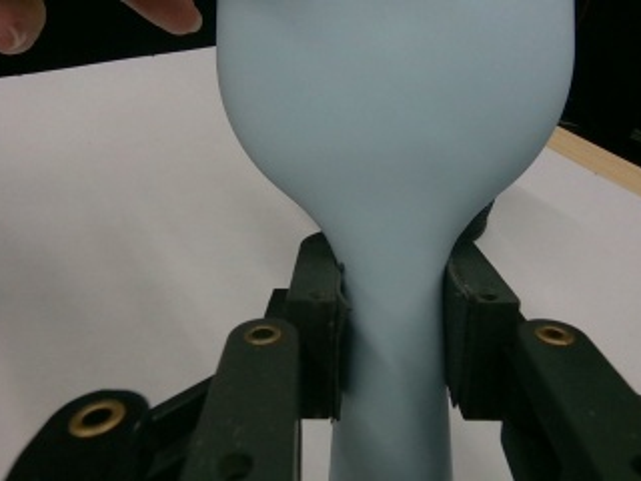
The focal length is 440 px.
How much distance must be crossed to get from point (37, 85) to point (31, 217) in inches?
8.00

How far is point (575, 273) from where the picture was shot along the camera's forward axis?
0.277 m

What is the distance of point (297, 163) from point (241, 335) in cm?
3.7

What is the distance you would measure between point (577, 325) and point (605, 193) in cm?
16.3

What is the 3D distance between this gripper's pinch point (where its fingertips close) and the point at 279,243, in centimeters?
17.8

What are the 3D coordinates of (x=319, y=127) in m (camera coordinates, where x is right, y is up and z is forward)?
(0.000, 0.022, 0.086)

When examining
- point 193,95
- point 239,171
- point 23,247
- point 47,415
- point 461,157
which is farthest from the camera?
point 193,95

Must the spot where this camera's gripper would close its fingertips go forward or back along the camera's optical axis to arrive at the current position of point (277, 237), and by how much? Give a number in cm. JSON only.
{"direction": "forward", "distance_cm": 17.7}

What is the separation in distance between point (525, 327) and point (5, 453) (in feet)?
0.692

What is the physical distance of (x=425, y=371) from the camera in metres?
0.088

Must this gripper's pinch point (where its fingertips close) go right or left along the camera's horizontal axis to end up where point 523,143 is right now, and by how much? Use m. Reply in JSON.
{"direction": "right", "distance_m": 0.025}

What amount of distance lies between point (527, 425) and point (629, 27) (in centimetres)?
176.2

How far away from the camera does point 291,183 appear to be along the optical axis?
0.093 meters

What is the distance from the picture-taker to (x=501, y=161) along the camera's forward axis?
8.7 cm

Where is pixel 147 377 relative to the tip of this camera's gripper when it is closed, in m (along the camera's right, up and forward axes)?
(-0.098, -0.059, 0.100)

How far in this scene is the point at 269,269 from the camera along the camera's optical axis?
0.267m

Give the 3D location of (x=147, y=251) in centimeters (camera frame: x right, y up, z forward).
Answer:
(-10.5, -0.7, 27.3)

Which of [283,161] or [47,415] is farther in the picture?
[47,415]

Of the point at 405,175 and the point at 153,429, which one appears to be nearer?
the point at 153,429

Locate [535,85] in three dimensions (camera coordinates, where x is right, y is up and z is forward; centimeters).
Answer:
(4.2, 3.0, 8.2)

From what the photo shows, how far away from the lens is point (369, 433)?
0.089m

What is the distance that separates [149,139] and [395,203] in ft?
1.079

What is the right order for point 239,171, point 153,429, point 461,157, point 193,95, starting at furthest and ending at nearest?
point 193,95 > point 239,171 > point 461,157 > point 153,429

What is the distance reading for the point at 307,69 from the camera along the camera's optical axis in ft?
0.271

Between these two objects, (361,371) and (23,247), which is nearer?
(361,371)

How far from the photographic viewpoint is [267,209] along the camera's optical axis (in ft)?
1.012

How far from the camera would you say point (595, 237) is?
0.305 metres
